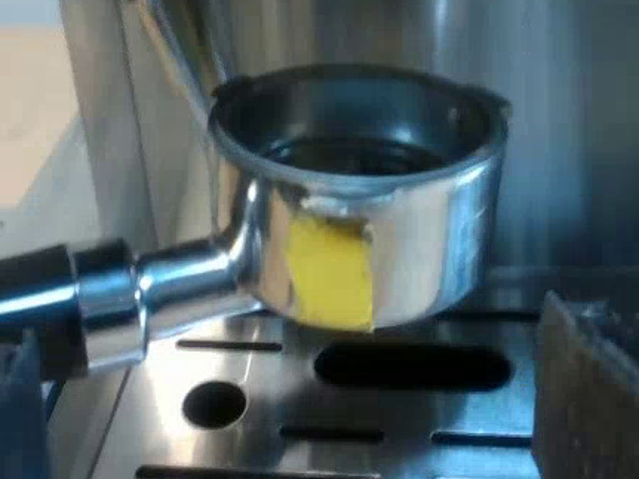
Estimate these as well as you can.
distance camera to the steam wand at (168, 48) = 252 mm
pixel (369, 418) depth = 255 mm
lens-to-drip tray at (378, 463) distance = 243 mm
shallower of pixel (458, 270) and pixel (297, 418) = Pixel (458, 270)
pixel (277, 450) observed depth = 248 mm
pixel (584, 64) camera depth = 262 mm
